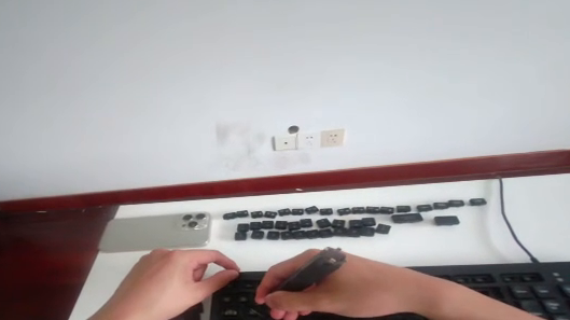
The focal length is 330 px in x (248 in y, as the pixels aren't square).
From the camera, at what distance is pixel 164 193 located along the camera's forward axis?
4.957 ft

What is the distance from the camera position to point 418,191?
496 mm

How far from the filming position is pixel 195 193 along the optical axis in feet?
5.058

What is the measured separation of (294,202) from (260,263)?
0.462 feet

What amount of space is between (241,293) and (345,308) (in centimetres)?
14.8

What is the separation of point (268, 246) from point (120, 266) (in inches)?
8.09

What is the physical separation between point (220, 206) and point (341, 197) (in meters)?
0.175

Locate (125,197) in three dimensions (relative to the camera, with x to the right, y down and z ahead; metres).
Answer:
(-0.788, 0.227, 1.572)

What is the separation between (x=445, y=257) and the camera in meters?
0.382

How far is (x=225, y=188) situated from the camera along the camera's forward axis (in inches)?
60.52

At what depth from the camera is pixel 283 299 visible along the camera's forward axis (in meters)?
0.259

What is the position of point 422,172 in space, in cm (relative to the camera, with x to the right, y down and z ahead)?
(57.6, 8.4, 154.7)

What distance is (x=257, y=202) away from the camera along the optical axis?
48.8cm

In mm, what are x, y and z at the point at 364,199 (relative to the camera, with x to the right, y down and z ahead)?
(109, 73, 481)

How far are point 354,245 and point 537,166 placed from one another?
1427mm

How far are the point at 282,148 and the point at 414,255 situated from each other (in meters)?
1.028

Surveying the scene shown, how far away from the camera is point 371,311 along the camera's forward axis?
23.3cm

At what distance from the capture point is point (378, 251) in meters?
0.391
